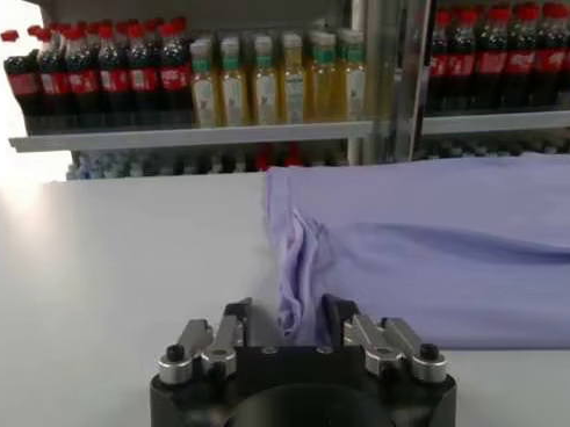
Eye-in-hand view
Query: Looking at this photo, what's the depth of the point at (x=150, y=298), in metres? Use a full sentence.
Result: The estimated depth of the point at (x=150, y=298) from the camera is 0.249 metres.
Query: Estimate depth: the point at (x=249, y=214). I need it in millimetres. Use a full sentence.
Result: The estimated depth of the point at (x=249, y=214) from the camera is 355 millimetres.
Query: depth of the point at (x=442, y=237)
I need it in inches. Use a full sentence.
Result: The distance from the camera to the point at (x=442, y=237) is 12.0 inches.
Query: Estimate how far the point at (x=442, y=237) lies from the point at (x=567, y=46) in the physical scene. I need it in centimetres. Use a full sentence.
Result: The direct distance between the point at (x=567, y=46) and the point at (x=442, y=237) works out to 93.4 centimetres.
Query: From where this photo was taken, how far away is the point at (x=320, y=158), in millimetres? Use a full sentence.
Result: The point at (x=320, y=158) lies at roughly 1171 millimetres from the camera.
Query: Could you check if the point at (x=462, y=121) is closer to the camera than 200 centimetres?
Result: Yes
